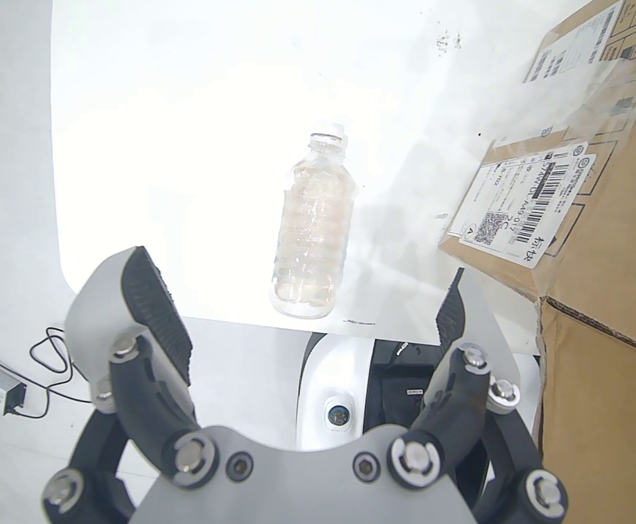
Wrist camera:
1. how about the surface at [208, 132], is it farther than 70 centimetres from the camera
No.
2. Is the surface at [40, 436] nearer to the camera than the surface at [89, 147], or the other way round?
The surface at [89, 147].
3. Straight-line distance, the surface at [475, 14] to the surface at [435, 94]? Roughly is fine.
8 centimetres.
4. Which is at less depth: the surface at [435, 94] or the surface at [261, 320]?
The surface at [435, 94].
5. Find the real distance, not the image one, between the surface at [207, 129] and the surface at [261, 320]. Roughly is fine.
22 centimetres.
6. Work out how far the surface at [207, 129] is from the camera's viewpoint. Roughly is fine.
30 centimetres.
